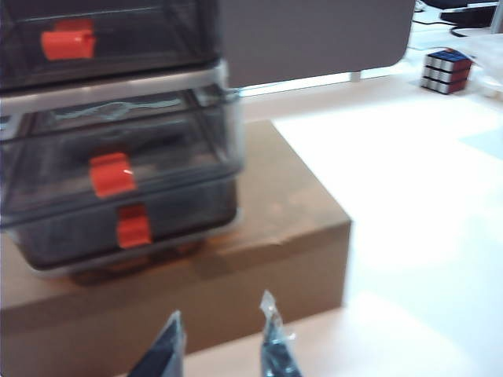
the bottom drawer at 134,226 horizontal side vs hand	left
the brown cardboard box at 259,260 distance along gripper axis (inches)	5
viewer distance to the bottom drawer at 134,226 (inches)	8
